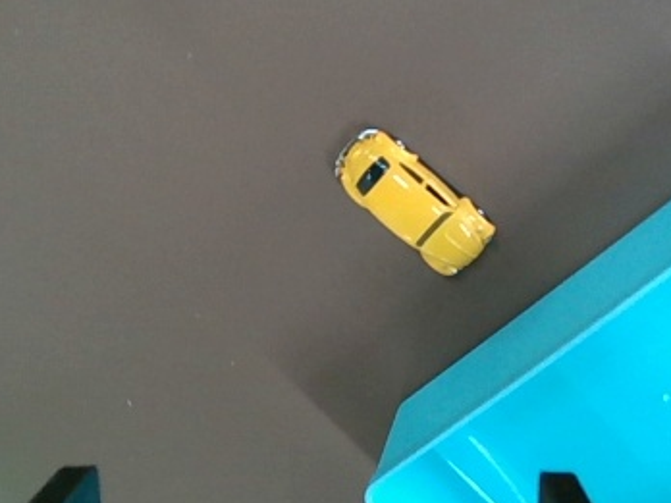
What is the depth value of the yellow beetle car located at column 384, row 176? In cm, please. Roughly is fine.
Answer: 46 centimetres
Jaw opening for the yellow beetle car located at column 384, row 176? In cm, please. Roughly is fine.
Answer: 4 centimetres
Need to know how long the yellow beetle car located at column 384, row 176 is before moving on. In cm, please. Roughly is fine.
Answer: 11 centimetres
